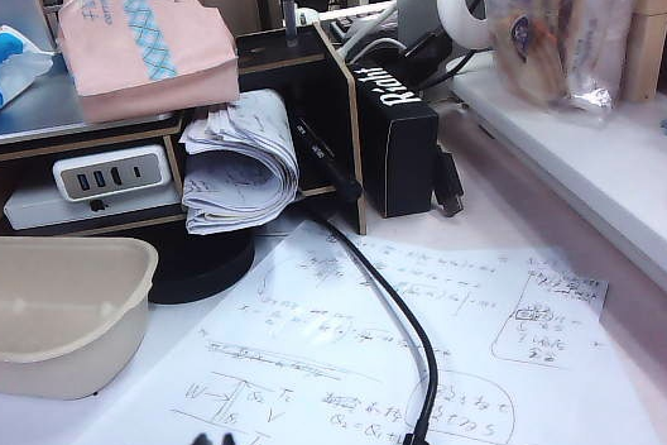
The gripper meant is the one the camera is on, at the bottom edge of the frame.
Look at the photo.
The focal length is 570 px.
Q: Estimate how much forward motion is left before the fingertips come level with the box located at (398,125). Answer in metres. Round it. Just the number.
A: 0.32
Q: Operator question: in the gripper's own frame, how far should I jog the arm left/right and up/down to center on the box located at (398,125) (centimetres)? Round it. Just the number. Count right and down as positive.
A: (+9, +8)
